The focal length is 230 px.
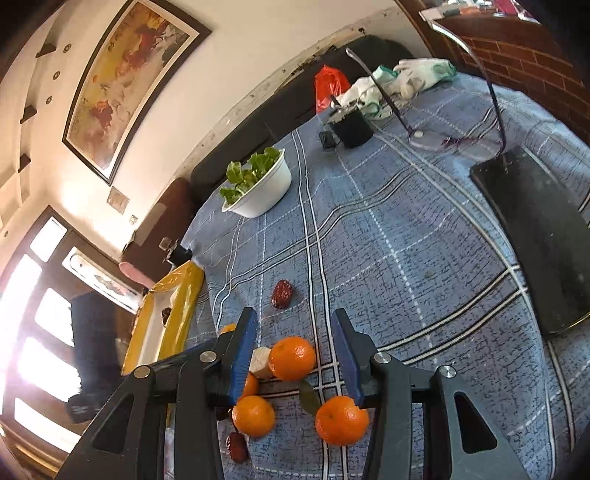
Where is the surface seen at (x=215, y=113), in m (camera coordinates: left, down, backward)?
(0.586, -1.087, -1.433)

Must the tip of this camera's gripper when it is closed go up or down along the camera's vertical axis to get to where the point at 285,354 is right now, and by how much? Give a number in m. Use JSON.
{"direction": "down", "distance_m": 0.037}

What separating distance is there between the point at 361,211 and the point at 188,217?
68.52 inches

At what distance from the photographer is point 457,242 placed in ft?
0.44

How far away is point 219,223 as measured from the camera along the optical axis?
1.768 feet

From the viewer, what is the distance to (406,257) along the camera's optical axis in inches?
6.38

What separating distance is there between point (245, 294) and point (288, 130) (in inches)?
52.36

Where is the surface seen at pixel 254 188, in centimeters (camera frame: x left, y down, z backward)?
(5.4, -9.6, -31.9)

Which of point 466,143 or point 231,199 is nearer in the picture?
point 466,143

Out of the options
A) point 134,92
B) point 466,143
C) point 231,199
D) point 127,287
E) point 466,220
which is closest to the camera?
point 466,220

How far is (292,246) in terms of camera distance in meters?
0.28

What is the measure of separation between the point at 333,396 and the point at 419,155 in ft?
0.82

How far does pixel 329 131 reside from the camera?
1.180 feet

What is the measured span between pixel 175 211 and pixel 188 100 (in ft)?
2.98

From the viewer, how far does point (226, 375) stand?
2.75 inches

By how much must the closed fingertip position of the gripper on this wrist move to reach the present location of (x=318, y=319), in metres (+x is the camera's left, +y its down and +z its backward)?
(-0.022, 0.020, -0.060)

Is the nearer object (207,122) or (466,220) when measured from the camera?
(466,220)

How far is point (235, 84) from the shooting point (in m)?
1.26

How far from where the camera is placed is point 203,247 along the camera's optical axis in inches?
20.31

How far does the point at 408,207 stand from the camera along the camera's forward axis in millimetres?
186

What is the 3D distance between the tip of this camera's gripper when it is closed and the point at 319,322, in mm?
65

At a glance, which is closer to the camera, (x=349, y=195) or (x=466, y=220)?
(x=466, y=220)

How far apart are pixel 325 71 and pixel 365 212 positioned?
0.89 metres

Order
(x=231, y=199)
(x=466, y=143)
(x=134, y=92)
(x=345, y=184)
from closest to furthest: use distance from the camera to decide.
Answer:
(x=466, y=143) → (x=345, y=184) → (x=231, y=199) → (x=134, y=92)

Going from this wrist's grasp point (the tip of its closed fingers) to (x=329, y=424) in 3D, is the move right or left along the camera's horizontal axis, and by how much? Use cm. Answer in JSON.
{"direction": "right", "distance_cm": 2.1}

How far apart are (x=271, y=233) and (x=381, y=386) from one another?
285 millimetres

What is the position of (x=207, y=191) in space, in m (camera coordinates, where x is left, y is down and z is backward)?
(0.676, -0.509, -1.696)
